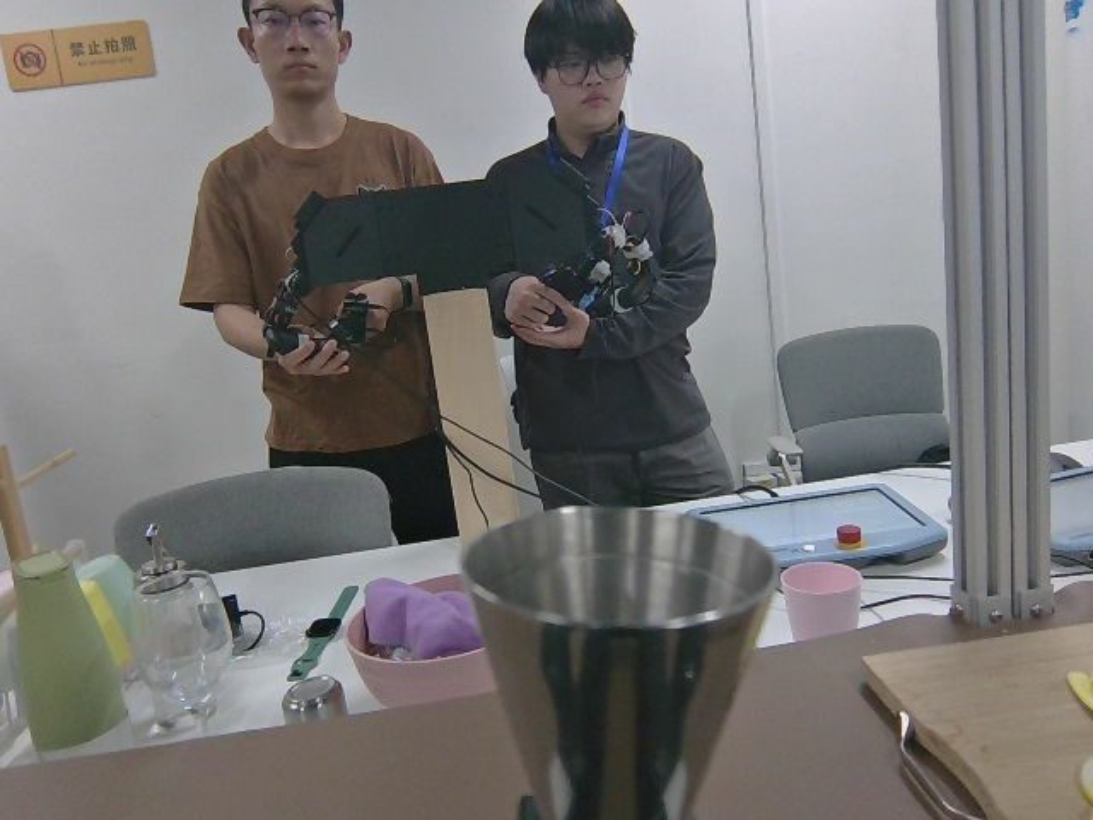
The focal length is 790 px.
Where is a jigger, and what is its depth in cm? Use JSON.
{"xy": [590, 675], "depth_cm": 14.7}
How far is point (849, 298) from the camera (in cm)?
257.5
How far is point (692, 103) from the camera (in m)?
2.40
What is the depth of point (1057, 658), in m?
0.52
